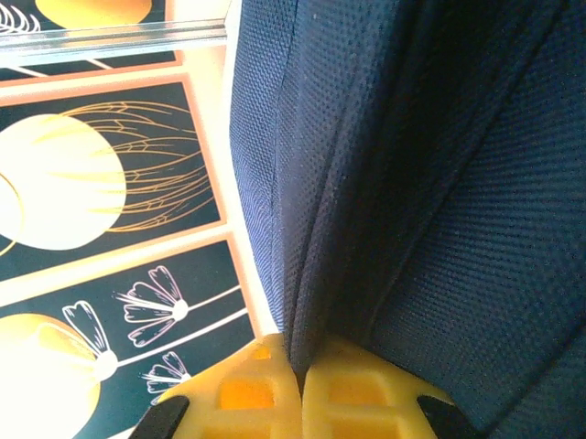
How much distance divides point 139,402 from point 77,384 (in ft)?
0.40

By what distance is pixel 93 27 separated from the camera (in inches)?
26.49

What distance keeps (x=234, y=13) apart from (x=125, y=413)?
2.666ft

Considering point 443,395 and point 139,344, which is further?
point 139,344

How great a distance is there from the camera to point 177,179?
0.76 m

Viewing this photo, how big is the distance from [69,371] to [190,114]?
559 millimetres

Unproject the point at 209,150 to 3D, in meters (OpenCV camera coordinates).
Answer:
(-0.180, -0.157, 0.777)

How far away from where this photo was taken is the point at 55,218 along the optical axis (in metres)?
0.68

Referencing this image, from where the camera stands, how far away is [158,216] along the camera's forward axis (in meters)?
0.74

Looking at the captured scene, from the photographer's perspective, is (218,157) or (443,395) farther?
(218,157)

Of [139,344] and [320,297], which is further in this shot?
[139,344]

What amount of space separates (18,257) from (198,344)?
37.4 centimetres

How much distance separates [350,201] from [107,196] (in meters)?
0.75

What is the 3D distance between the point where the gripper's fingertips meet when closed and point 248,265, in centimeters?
71.5

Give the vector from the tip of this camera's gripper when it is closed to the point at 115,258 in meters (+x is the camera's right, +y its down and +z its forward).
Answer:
(-0.352, 0.035, 0.618)

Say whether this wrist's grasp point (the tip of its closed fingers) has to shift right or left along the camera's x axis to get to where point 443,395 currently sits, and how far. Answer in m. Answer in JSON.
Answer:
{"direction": "right", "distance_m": 0.024}

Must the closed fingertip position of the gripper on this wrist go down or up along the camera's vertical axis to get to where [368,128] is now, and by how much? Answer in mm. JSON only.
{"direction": "up", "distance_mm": 50}

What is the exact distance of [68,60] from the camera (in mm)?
685

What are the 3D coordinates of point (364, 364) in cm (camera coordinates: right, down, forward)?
(1.5, 2.9, 7.3)

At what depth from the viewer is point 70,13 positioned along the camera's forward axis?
0.62 meters

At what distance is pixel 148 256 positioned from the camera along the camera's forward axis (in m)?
0.73

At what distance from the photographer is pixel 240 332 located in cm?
79.0

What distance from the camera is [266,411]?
0.198ft

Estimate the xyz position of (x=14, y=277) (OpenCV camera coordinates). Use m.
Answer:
(-0.507, 0.099, 0.652)

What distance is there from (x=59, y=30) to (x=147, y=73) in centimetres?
15.9
